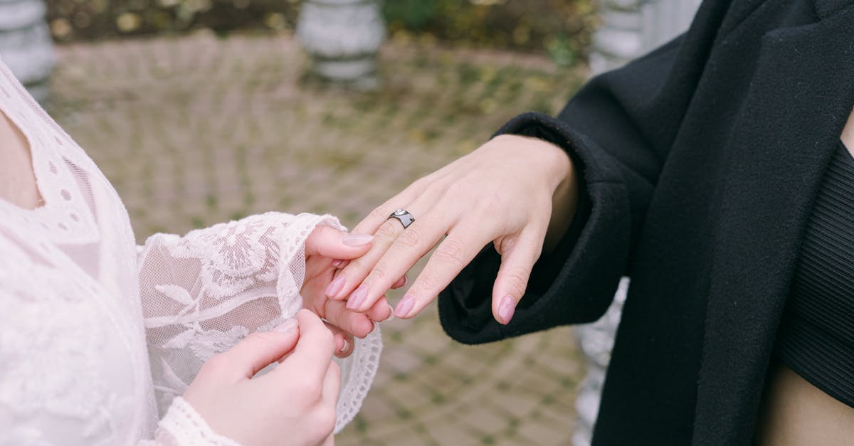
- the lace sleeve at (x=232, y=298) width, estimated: 0.15m
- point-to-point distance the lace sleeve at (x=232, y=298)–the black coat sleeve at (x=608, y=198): 0.25m
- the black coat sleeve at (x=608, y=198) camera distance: 0.77m
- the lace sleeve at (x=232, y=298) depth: 0.73m
